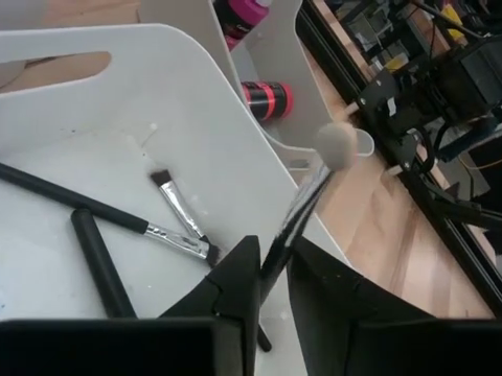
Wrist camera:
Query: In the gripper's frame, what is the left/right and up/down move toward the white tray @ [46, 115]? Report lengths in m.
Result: Left: 0.106m, then up: 0.035m
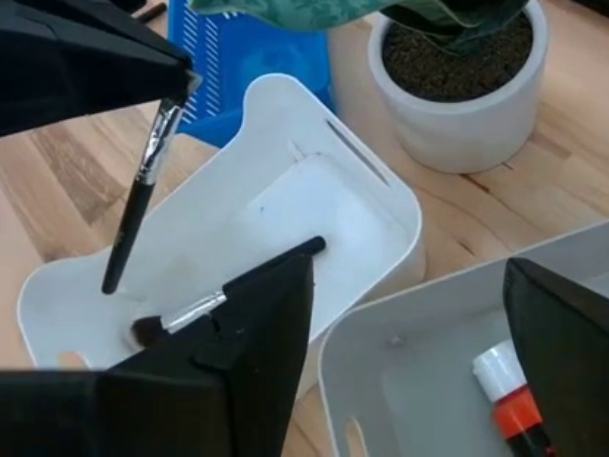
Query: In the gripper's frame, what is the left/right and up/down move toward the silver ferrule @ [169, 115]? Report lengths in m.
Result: Left: 0.078m, then up: 0.024m
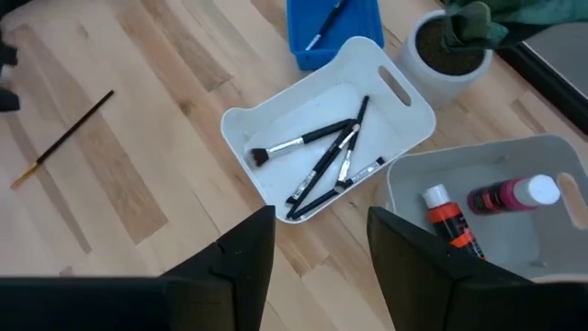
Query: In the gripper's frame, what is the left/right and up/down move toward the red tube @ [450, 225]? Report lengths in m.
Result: Right: 0.160m, then down: 0.118m
